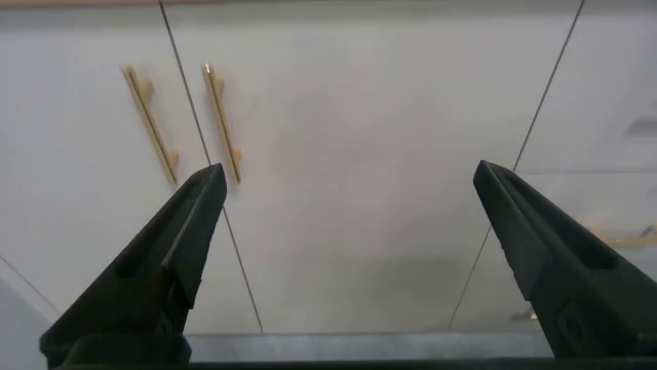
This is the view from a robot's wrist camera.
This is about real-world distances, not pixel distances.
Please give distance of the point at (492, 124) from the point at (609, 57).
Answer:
~12.2 centimeters.
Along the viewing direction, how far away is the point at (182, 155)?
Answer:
~41.9 centimeters.
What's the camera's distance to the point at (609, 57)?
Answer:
~33.4 centimeters.
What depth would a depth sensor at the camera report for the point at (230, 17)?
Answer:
~30.5 centimeters.
